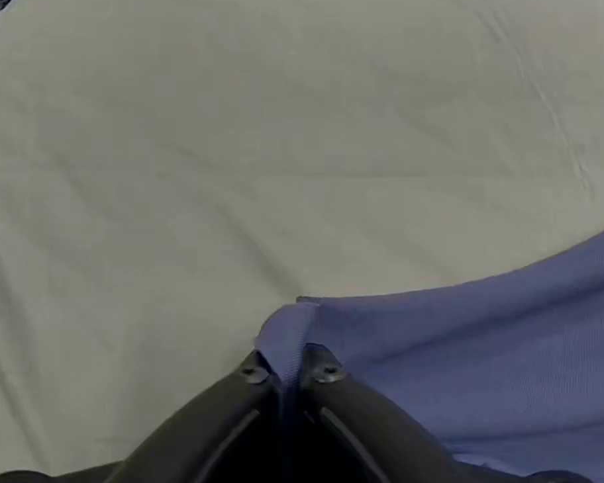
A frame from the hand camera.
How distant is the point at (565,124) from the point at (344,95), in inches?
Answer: 6.5
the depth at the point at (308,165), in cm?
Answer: 21.8
